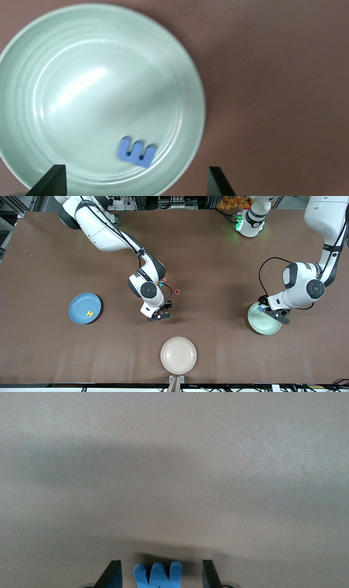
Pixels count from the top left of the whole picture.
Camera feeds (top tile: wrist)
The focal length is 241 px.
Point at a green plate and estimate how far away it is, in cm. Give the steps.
Location: (77, 73)
Edge pixels: (0, 55), (192, 159)
Size in the image = sqrt((192 - 0)**2 + (159 - 55)**2) = 218 px
Real size ~ 19.8 cm
Distance from the camera = focal length * real size / size in the image = 241 * 19.8 / 218 = 21.9 cm
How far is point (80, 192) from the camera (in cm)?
24.7
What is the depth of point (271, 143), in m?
0.261
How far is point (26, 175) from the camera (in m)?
0.232
